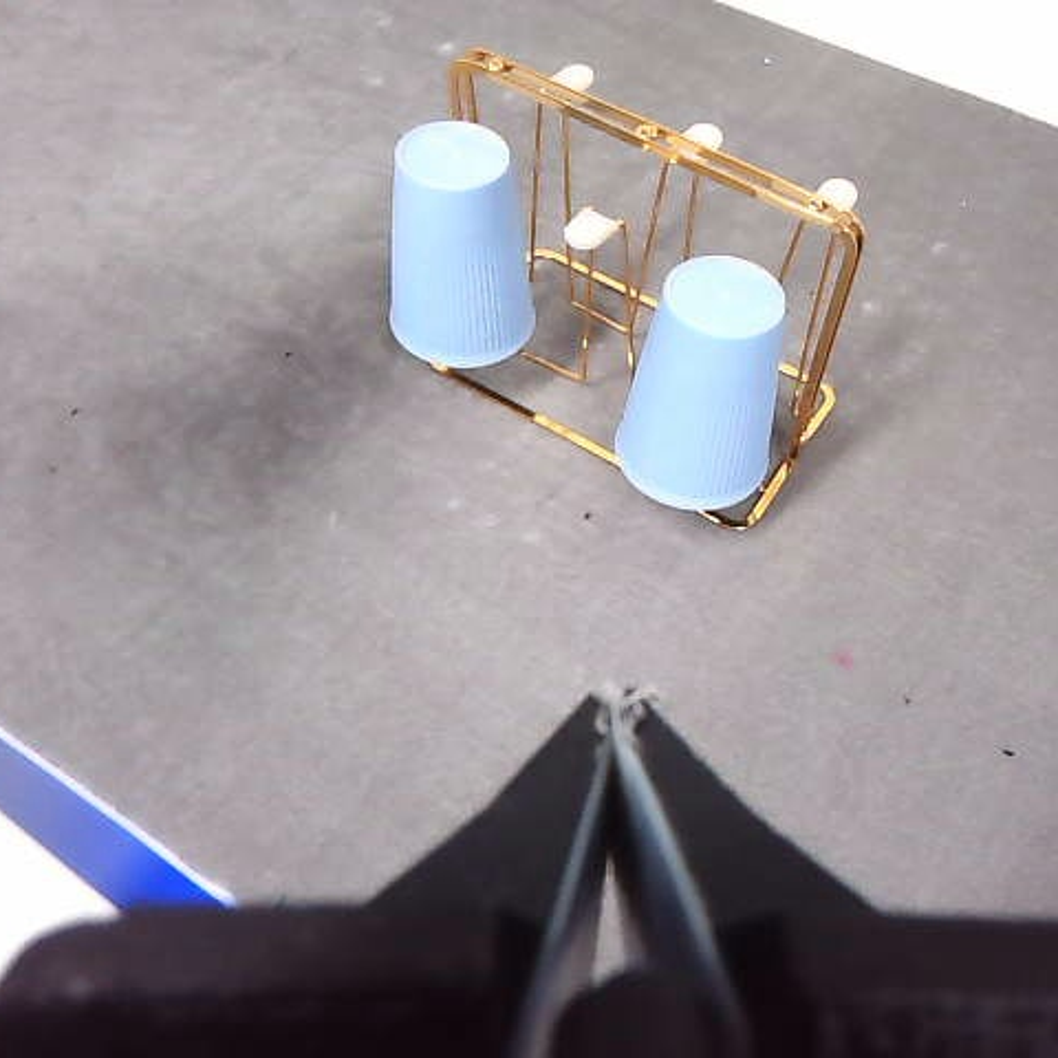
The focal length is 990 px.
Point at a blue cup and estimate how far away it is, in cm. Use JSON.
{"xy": [461, 298], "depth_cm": 48.7}
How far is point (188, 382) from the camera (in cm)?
58.3
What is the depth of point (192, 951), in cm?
5.4
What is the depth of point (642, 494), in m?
0.56
